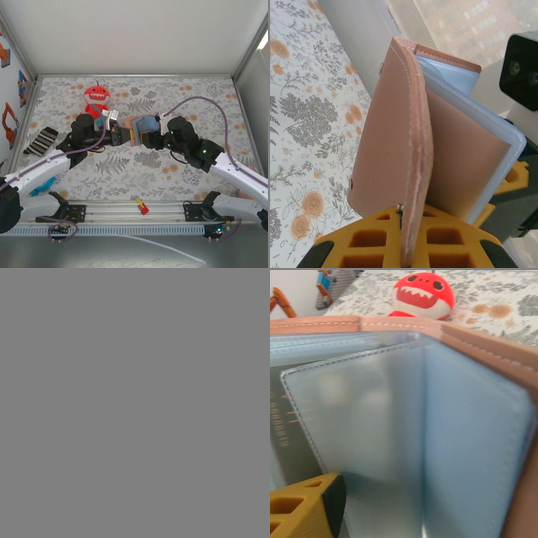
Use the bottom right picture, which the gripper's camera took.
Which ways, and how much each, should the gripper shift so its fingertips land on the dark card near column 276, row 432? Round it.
5 cm left, then 3 cm up, then 0 cm back
